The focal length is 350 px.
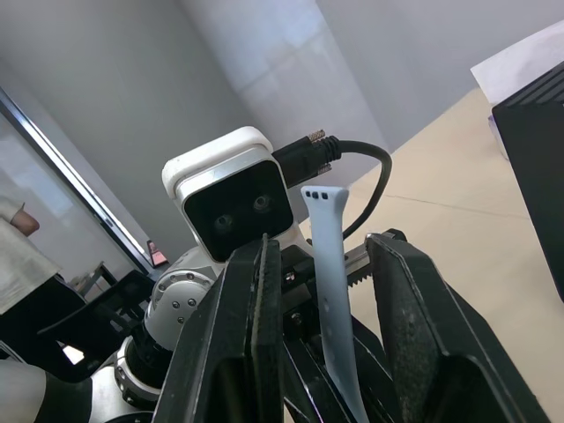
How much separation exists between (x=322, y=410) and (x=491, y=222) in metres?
0.341

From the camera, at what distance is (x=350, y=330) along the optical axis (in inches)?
3.53

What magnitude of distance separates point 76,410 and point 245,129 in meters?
0.253

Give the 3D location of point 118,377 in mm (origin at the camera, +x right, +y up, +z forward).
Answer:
(-123, -127, 259)

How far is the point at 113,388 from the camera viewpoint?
0.264 metres

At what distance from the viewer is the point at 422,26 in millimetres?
804

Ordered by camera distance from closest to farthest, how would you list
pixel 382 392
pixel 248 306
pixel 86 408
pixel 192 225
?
pixel 248 306
pixel 382 392
pixel 192 225
pixel 86 408

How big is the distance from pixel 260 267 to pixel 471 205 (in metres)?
0.397

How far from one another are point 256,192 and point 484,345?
0.303 ft

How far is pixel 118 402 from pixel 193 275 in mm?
132

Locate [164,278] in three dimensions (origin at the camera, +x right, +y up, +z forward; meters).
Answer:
(-0.074, -0.044, 0.217)

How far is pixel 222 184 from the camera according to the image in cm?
12.9

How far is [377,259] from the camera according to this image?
0.087 metres

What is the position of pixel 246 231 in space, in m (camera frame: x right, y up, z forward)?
(-0.014, -0.009, 0.140)

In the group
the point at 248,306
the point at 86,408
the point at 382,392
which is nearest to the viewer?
the point at 248,306

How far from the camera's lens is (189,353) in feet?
0.197

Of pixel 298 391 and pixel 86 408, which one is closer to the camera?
pixel 298 391

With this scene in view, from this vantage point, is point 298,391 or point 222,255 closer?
point 298,391

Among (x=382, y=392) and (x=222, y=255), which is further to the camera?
(x=222, y=255)

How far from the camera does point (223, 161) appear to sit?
132 mm

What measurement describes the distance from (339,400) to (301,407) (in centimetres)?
1.1

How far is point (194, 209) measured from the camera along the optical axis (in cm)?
13.2

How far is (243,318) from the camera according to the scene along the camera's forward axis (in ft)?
0.203
